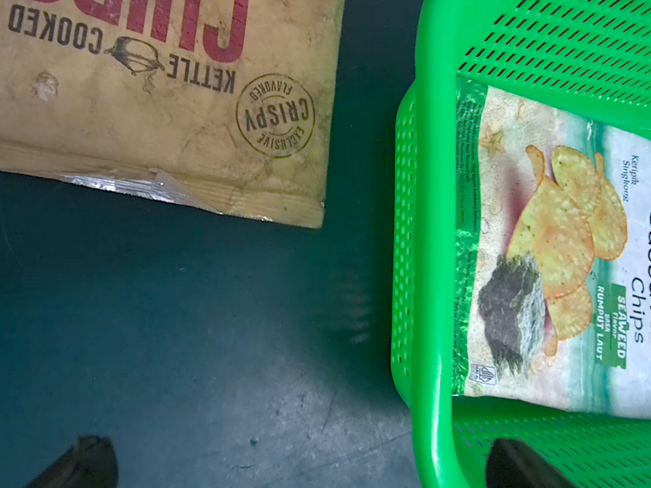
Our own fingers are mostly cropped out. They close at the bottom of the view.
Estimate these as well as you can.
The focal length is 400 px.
Input: I need to know whether the green basket seen at (x=587, y=19) is less than 0.2 meters from the hand's fingertips. Write 1 for yes and 0 for no.
Output: 0
Input: Is the tan CHIPS bag seen at (x=116, y=36) leftward or rightward of the gripper?
Output: left
Input: How much does the wrist need to advance for the fingertips to be even with the tan CHIPS bag seen at (x=116, y=36) (metres)? A rough figure will do. Digits only.
Output: 0.16
